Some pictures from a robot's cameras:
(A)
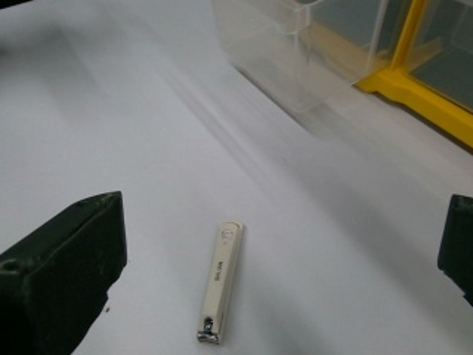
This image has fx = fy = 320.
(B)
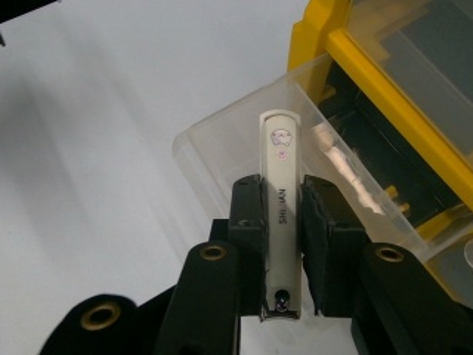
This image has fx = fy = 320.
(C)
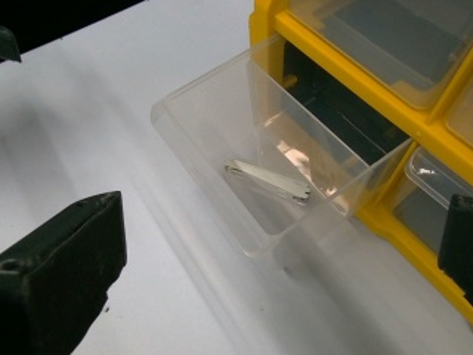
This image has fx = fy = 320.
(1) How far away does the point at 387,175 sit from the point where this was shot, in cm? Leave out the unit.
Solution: 20.1
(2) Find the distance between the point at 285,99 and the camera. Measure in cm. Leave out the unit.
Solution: 21.1
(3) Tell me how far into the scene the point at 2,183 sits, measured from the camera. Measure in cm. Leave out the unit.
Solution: 31.3
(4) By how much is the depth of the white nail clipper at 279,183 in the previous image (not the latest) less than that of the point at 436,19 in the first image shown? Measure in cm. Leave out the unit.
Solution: 11.9
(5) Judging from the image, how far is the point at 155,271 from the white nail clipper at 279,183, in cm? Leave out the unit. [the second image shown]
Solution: 18.6
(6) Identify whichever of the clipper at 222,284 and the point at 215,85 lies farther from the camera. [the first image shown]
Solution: point at 215,85
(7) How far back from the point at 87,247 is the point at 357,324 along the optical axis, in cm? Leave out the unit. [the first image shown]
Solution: 9.2
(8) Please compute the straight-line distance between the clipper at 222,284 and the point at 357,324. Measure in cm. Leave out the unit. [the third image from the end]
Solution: 7.4
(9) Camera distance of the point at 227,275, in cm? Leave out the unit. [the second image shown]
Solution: 6.1
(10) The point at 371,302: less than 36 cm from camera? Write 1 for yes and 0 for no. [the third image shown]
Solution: 1
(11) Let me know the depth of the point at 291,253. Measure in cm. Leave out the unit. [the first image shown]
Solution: 19.3
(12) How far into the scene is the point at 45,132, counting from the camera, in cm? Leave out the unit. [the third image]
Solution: 34.0
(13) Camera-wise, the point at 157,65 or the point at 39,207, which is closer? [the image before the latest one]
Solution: point at 39,207
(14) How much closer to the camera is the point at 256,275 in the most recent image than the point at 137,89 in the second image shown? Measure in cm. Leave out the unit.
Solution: 6.5
